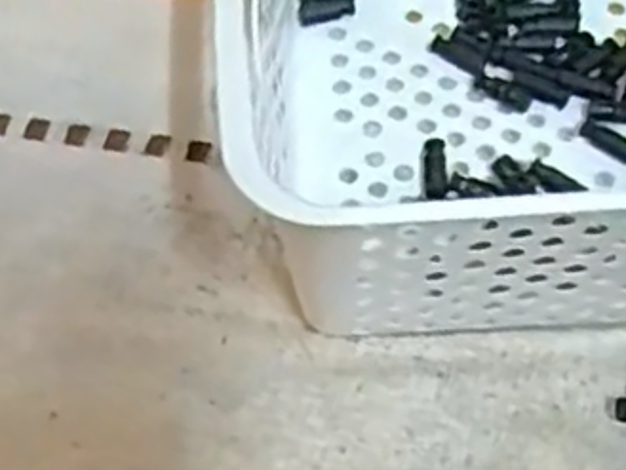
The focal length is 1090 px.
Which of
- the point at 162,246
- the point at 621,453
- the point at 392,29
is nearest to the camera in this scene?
the point at 621,453

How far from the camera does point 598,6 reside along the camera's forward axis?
1.589ft

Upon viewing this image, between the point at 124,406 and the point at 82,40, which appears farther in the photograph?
the point at 82,40

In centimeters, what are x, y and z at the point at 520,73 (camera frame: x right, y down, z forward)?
(8.7, -6.8, 45.9)

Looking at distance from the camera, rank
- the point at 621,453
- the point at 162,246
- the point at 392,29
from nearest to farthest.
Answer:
the point at 621,453 → the point at 162,246 → the point at 392,29

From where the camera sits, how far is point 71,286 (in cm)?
41.8

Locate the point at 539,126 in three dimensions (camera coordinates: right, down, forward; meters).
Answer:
(0.093, -0.044, 0.447)

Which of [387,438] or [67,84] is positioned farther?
[67,84]

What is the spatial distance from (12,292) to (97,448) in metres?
0.073

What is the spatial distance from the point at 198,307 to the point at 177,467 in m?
0.062

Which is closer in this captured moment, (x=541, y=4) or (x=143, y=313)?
(x=143, y=313)

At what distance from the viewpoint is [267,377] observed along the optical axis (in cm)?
39.7

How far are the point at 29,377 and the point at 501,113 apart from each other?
8.46 inches

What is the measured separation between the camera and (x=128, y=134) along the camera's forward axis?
451 mm

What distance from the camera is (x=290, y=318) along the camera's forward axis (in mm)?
409

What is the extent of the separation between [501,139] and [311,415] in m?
0.139

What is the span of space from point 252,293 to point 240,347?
26mm

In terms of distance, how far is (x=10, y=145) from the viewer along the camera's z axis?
0.450 metres

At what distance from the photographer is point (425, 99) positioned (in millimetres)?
457

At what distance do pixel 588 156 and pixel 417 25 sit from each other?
0.096 metres

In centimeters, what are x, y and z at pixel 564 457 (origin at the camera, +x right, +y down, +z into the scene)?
(8.8, 7.8, 38.2)

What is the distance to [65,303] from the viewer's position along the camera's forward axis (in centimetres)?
41.3

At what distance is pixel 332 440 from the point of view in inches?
15.35
